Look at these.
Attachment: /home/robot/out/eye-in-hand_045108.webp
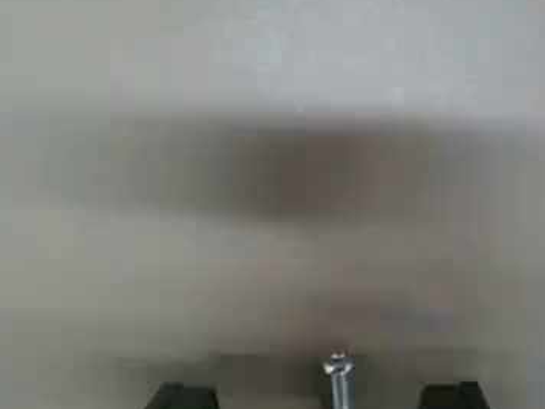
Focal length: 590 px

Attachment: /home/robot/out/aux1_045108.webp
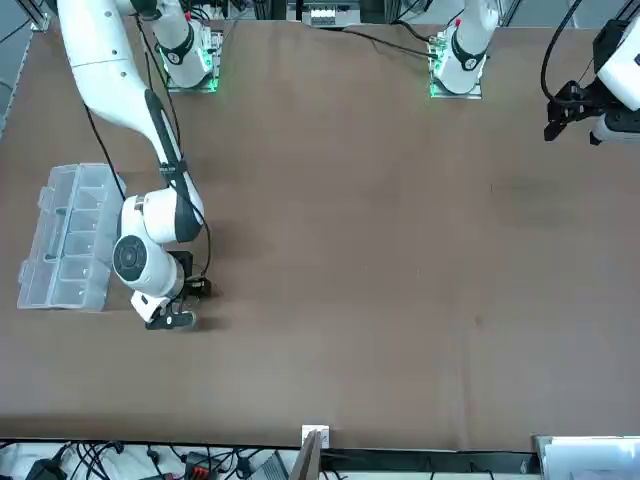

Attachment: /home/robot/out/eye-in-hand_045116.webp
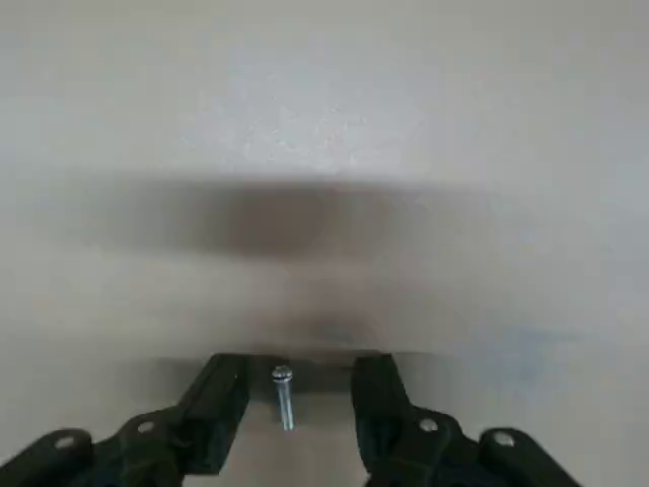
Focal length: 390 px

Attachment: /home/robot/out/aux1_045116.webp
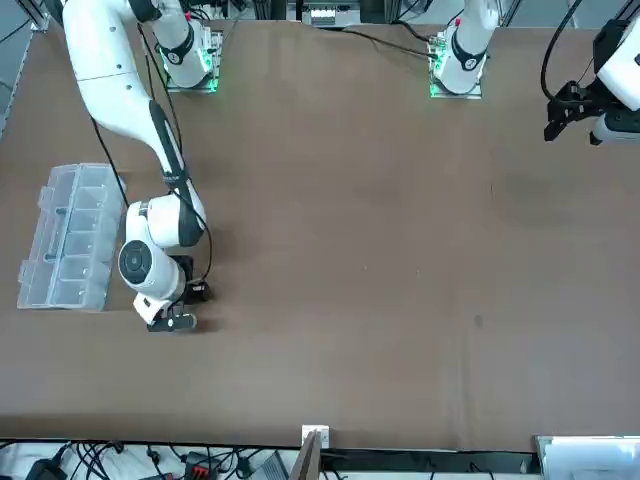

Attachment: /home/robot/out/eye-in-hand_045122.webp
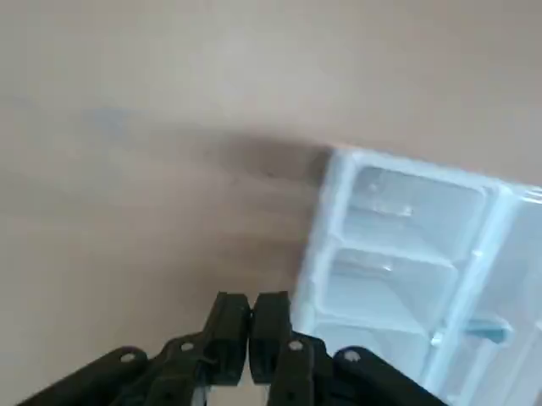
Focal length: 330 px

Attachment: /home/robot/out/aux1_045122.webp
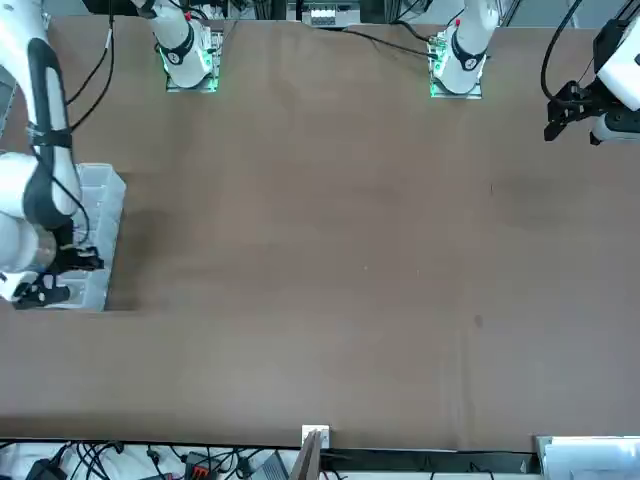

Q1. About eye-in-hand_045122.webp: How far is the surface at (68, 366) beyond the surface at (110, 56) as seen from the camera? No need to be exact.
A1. 9 cm

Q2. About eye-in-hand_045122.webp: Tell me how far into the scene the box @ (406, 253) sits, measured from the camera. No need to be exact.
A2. 23 cm

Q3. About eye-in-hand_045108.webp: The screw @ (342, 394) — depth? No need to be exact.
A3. 18 cm

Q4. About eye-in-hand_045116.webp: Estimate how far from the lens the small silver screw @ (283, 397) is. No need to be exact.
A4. 16 cm

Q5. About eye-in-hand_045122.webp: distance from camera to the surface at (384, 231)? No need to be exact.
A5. 27 cm

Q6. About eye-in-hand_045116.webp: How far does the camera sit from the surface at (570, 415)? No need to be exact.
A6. 17 cm

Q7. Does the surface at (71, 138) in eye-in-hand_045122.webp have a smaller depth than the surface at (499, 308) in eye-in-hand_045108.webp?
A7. no

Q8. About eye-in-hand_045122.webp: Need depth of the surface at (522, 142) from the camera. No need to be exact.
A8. 29 cm

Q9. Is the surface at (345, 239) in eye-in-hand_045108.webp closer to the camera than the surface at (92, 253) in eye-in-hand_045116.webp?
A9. no

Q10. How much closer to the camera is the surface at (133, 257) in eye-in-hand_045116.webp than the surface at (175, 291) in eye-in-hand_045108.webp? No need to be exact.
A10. 4 cm

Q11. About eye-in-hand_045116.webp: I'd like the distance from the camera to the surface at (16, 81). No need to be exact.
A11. 14 cm

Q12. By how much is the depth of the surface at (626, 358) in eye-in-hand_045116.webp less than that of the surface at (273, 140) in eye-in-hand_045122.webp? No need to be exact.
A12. 12 cm

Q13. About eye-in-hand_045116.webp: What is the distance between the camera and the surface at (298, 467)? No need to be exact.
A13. 17 cm

